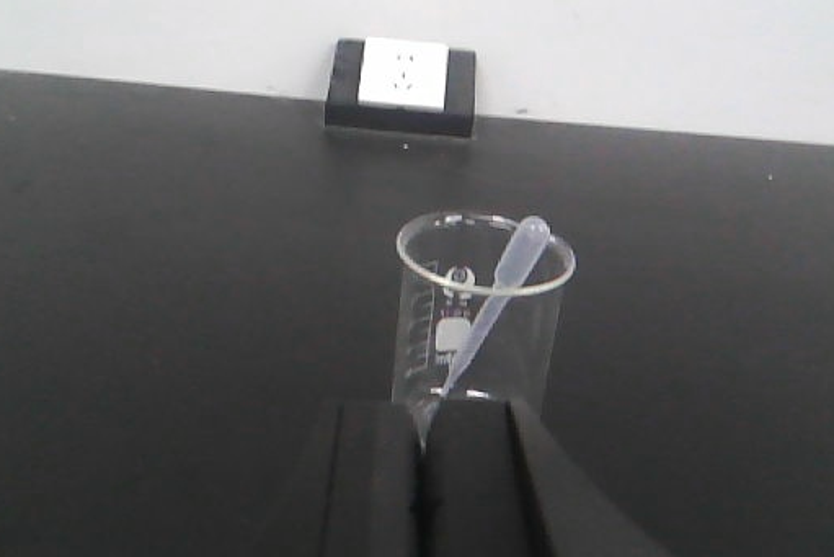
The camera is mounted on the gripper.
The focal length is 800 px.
If x were measured leftward from the right edge, which of the black benchtop and the image centre would have the higher x, the object or the centre?
[A] the centre [B] the object
B
If the image were rotated a full 360 degrees, which side would the black benchtop be on, right or left?
[A] right [B] left
B
If both were identical tools, which would look larger to this wrist camera, the black benchtop or the white wall socket?
[A] the black benchtop [B] the white wall socket
A
